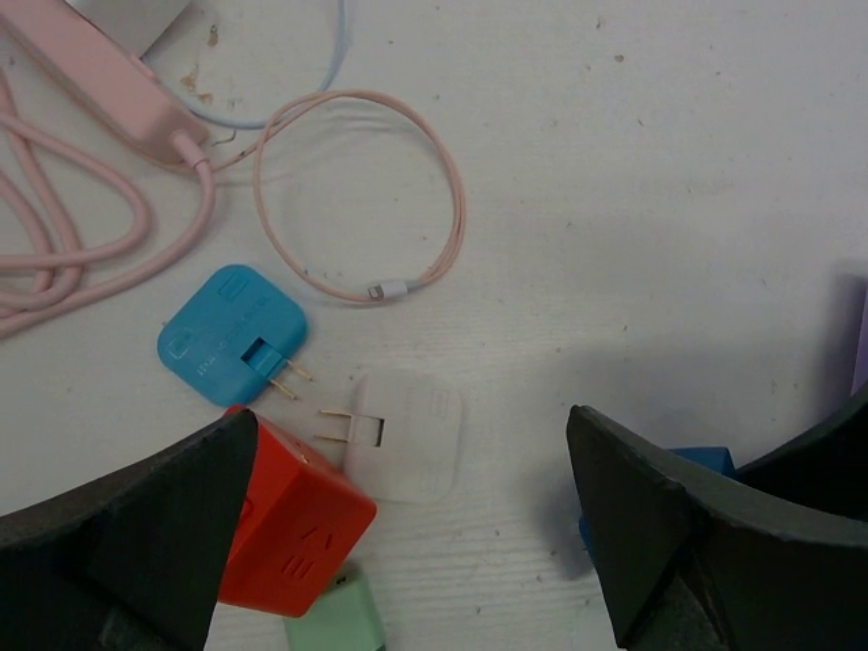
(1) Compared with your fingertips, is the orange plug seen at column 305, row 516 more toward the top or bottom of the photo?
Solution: Bottom.
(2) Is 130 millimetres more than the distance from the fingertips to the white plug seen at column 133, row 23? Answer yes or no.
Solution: No.
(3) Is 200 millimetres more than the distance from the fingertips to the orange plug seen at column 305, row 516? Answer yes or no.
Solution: Yes.
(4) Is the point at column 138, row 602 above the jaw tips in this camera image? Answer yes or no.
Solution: No.
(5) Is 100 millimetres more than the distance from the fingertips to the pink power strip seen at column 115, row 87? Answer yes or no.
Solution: No.
